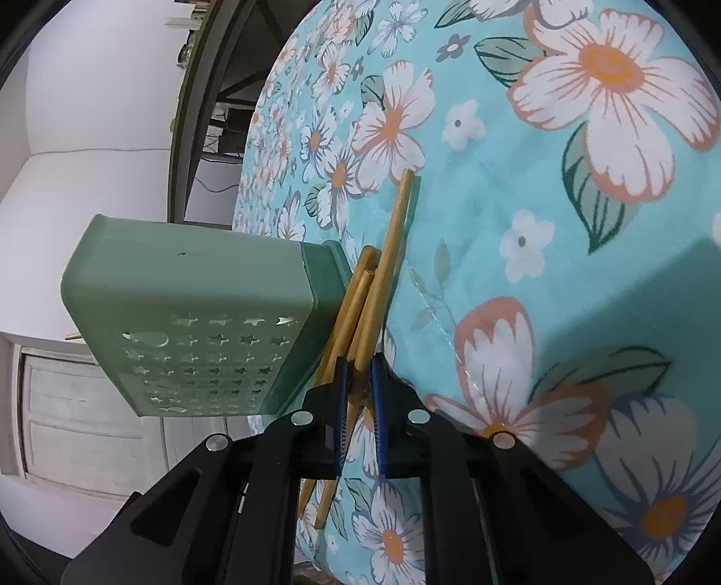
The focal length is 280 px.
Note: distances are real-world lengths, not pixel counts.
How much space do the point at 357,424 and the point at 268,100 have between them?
45.4 cm

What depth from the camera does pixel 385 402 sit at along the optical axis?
0.086 metres

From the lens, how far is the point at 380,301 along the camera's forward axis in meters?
0.107

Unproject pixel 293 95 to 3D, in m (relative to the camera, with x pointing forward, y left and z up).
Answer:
(0.257, 0.076, 0.238)

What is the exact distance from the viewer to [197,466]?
54 millimetres

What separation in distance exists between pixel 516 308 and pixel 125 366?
0.184m

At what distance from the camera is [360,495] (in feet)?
0.380

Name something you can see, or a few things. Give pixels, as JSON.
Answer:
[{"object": "tablecloth", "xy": [654, 287]}]

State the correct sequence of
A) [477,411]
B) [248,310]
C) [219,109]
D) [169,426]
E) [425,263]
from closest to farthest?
1. [477,411]
2. [425,263]
3. [248,310]
4. [169,426]
5. [219,109]

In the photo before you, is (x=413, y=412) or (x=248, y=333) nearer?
(x=413, y=412)

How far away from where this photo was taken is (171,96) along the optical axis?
1258 millimetres

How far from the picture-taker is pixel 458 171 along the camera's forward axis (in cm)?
7.9

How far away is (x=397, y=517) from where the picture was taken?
0.298 ft

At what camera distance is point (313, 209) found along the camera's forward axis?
180 mm

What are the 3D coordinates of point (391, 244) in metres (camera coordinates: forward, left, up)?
(0.102, -0.013, 0.020)

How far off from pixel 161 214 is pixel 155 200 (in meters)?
0.155

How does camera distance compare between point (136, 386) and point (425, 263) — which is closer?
point (425, 263)

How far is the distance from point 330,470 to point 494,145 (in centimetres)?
10.4
